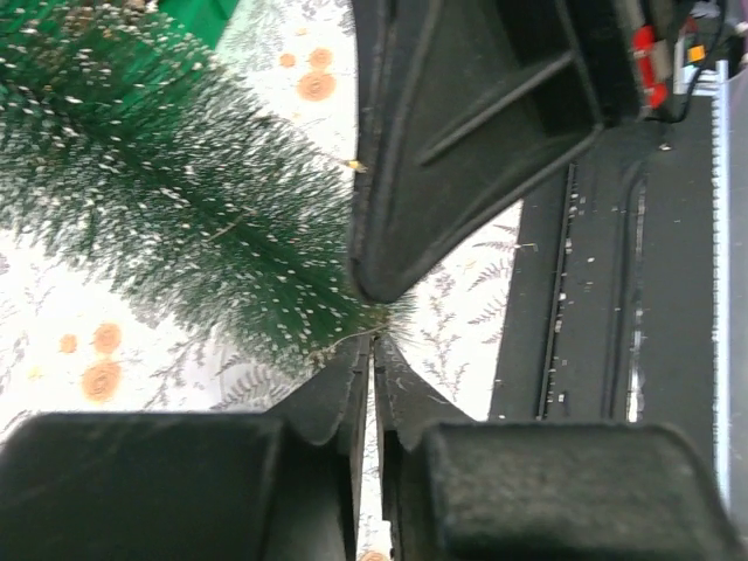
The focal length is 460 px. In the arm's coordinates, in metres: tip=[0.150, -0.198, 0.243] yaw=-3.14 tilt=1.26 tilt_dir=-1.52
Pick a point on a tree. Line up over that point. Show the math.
Tree: at (149, 172)
Where the gripper would land: (408, 420)
Offset right in the picture ≈ -0.082 m
Offset up in the picture ≈ 0.062 m
Picture right, in the arm's axes = (cos(yaw), sin(yaw)) = (cos(-3.14), sin(-3.14)) = (-1.000, -0.002)
Picture up, in the arm's axes = (-sin(yaw), cos(yaw)) = (0.002, -1.000)
Move = offset right · picture right + offset up · picture up = -0.082 · (-1.000, -0.002) + 0.062 · (0.002, -1.000) = (0.082, -0.062) m
Target = tip + move = (0.150, -0.198) + (0.082, -0.062) = (0.232, -0.260) m
Distance to move = √(0.082² + (-0.062)²) = 0.103 m
Lined up before the move (within 0.02 m)? 0.103 ≥ 0.02, so no
